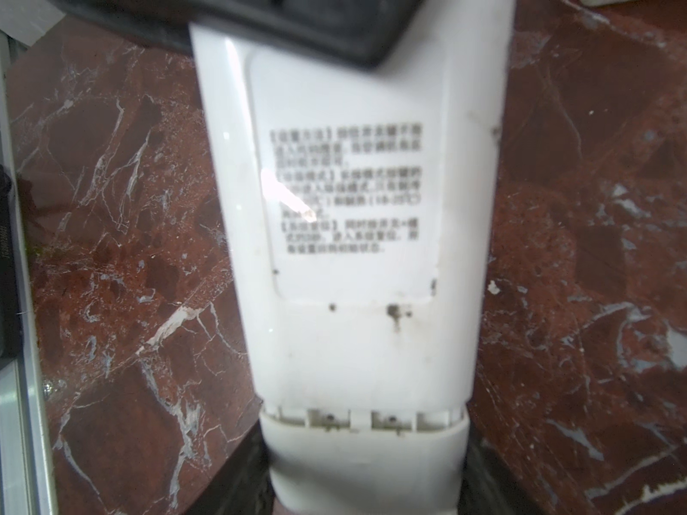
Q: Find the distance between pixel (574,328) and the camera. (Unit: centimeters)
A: around 12.5 cm
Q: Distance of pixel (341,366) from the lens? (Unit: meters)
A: around 0.062 m
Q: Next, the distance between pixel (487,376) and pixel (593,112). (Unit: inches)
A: around 5.5 in
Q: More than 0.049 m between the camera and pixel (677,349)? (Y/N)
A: Y
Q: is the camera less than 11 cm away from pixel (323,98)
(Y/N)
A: Y
